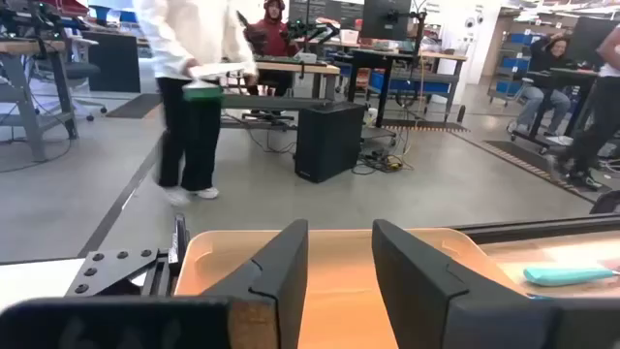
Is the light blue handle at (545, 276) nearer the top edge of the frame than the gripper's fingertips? No.
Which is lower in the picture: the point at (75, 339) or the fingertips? The point at (75, 339).
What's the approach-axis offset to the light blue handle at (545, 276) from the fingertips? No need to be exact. 0.18m.
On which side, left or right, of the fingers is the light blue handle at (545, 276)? Right.
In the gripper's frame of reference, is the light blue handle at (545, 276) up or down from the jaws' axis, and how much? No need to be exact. Down 0.16m.
